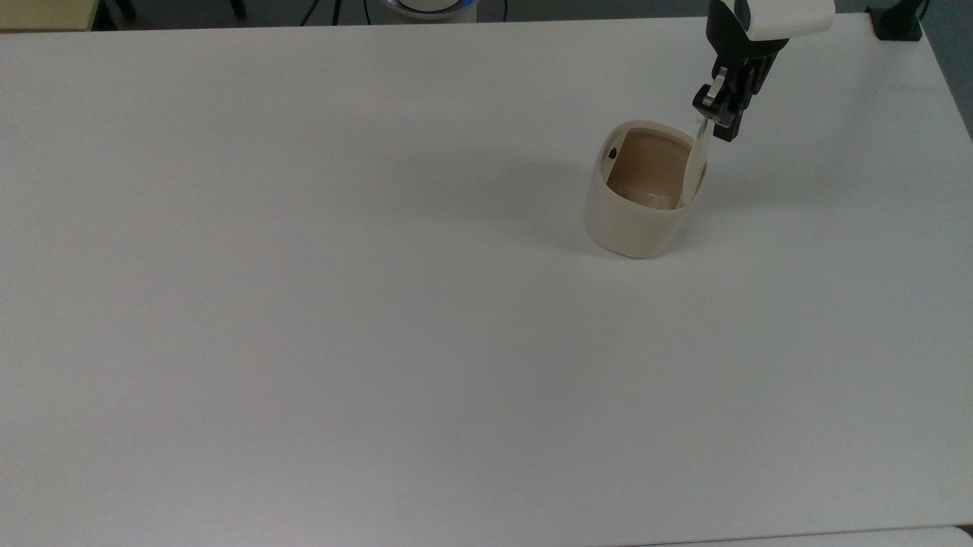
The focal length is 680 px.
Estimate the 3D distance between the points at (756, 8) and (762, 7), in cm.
0.4
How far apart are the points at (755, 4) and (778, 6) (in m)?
0.016
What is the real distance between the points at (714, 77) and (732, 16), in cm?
6.4
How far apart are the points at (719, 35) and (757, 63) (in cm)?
6.9
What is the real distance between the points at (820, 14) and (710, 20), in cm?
11.4
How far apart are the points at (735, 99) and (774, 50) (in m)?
0.071
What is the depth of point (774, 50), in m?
0.605
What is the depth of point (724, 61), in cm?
62.3
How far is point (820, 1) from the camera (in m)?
0.518
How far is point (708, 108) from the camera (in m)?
0.645
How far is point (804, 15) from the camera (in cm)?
51.8
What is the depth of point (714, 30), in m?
0.612
